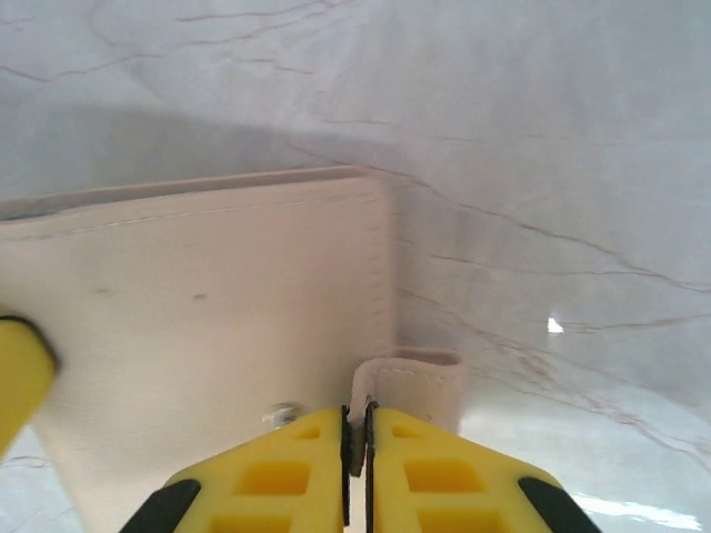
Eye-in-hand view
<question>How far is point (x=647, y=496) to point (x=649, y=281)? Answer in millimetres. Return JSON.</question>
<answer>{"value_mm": 56}</answer>
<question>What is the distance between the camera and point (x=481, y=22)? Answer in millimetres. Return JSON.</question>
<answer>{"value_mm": 77}</answer>
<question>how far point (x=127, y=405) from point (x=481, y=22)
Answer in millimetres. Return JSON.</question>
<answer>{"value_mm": 108}</answer>
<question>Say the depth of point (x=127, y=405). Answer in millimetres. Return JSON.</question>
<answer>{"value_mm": 99}</answer>
